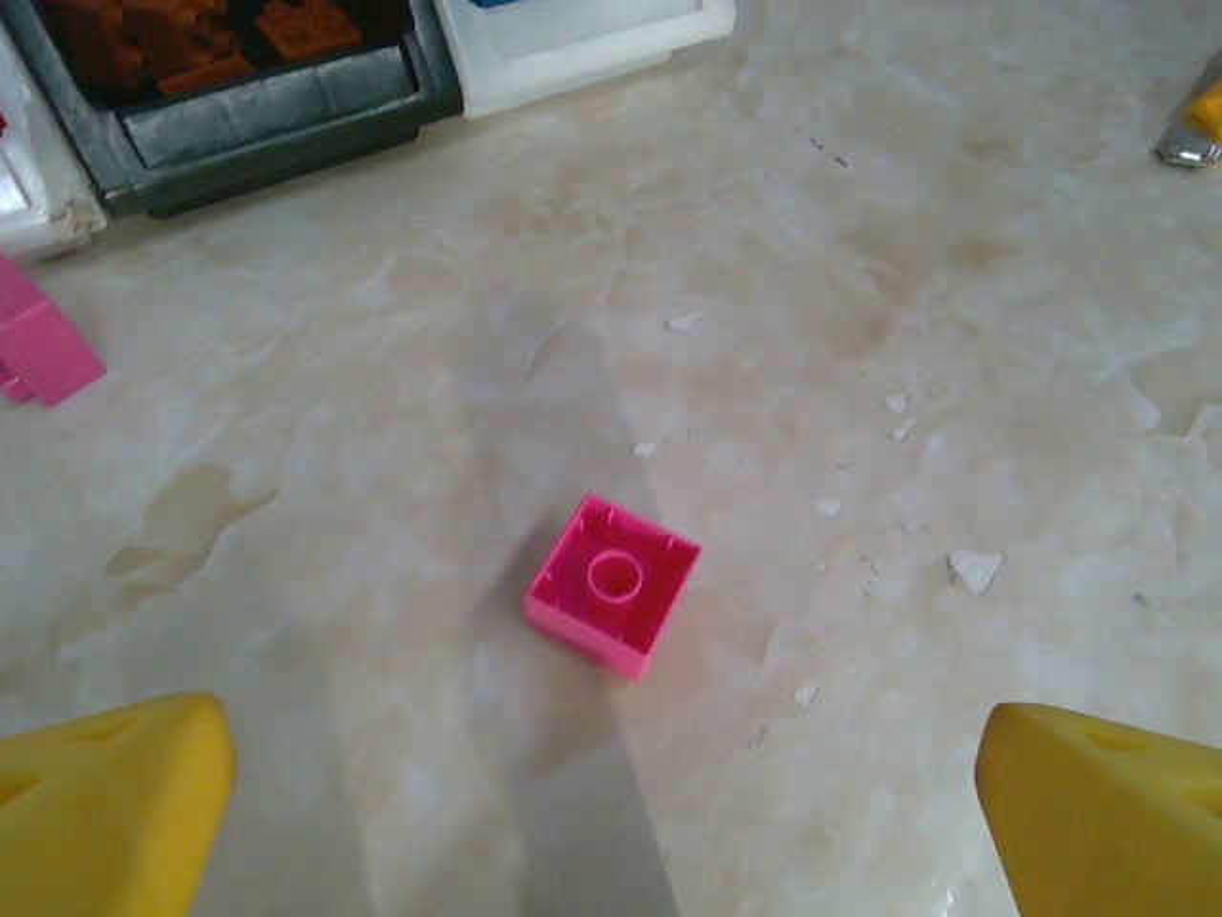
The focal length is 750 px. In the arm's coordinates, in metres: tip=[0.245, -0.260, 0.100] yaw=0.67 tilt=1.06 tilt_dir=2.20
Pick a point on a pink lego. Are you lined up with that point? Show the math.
Pink lego: at (604, 593)
Spot straight below the gripper: (572, 844)
Gap right in the picture ≈ 0.005 m
Gap up in the picture ≈ 0.052 m
Picture right, in the arm's axes = (cos(yaw), sin(yaw)) = (cos(0.67), sin(0.67)) = (0.784, 0.621)
Picture up, in the arm's axes = (-sin(yaw), cos(yaw)) = (-0.621, 0.784)
Move = gap right · picture right + gap up · picture up = 0.005 · (0.784, 0.621) + 0.052 · (-0.621, 0.784) = (-0.028, 0.044) m
New position = tip + move = (0.245, -0.260) + (-0.028, 0.044) = (0.217, -0.216) m
Length of the move = √((-0.028)² + 0.044²) = 0.052 m
Lined up (within 0.02 m)? 0.052 ≥ 0.02, so no
